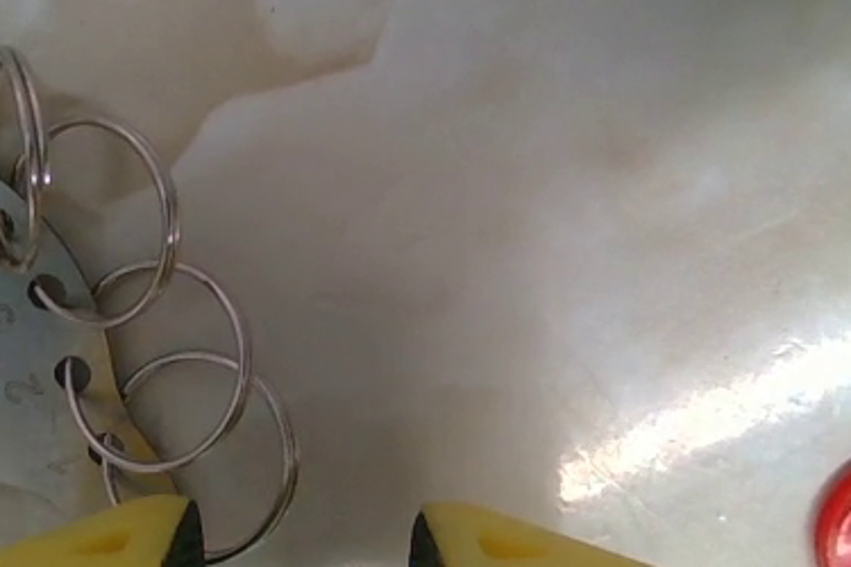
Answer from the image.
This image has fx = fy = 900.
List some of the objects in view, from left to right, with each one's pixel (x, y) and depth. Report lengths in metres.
- metal key ring: [137, 379], 0.103 m
- metal key ring: [164, 266], 0.101 m
- metal key ring: [237, 404], 0.103 m

